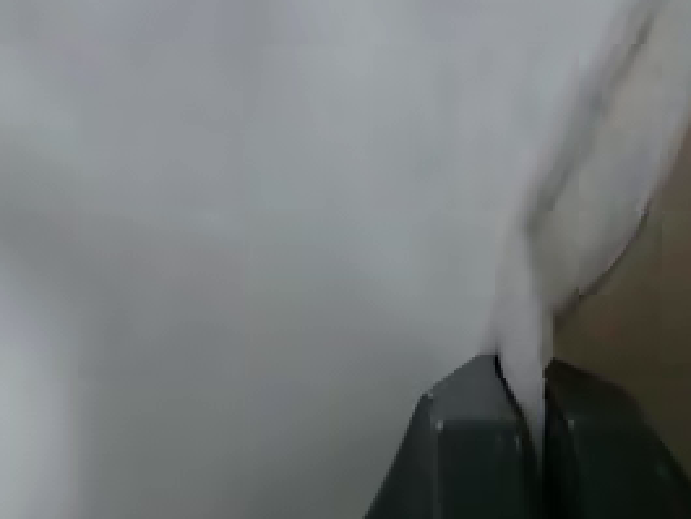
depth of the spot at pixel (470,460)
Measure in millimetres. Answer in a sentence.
From where the picture was taken, the spot at pixel (470,460) is about 73mm away.
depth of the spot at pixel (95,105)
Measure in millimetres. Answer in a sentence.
From where the picture was taken, the spot at pixel (95,105) is about 102mm away.
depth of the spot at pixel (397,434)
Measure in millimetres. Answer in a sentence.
From where the picture was taken, the spot at pixel (397,434) is about 95mm away.
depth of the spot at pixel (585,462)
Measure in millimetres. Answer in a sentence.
From where the picture was taken, the spot at pixel (585,462) is about 71mm away.
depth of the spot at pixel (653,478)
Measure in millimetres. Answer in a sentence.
From where the picture was taken, the spot at pixel (653,478) is about 70mm away.
